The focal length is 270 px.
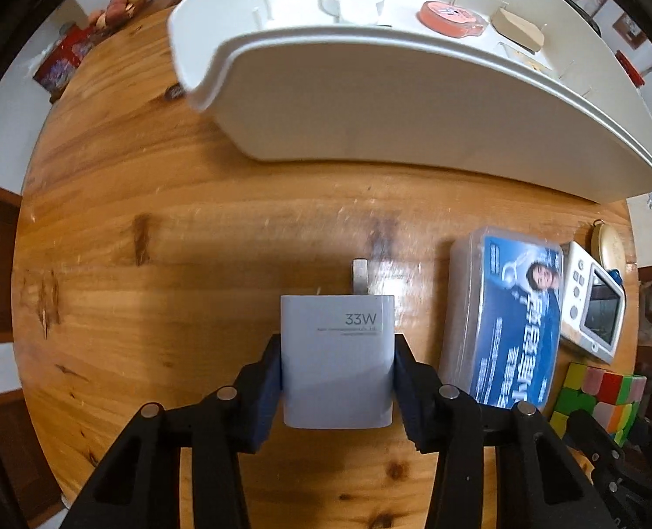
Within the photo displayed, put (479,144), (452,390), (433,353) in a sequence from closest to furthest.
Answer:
(452,390) < (479,144) < (433,353)

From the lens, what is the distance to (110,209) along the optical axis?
131 millimetres

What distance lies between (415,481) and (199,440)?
0.130 metres

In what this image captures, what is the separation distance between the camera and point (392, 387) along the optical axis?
92mm

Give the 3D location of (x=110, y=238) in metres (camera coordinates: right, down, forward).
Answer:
(-0.136, -0.018, 0.129)

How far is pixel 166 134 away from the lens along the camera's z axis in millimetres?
137

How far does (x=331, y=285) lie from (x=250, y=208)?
2.19 inches

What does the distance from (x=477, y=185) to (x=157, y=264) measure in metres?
0.184

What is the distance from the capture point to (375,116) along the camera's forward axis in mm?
86

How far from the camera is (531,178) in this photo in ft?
0.393

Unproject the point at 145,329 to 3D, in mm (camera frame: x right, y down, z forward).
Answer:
(-101, 35, 122)

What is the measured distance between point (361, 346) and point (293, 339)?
0.025 meters

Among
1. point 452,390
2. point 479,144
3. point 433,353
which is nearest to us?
point 452,390

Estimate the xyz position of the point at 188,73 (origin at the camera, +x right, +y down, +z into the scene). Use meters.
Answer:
(-0.049, -0.068, 0.068)

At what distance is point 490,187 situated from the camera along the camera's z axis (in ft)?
0.429

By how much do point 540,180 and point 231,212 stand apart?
18.0 centimetres

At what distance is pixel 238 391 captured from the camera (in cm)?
7.5

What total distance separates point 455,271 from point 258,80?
11.2 centimetres

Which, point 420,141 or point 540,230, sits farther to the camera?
point 540,230

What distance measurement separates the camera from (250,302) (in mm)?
124

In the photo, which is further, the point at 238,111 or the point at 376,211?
the point at 376,211

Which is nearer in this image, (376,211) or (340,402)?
(340,402)

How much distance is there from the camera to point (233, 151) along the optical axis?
5.26 inches
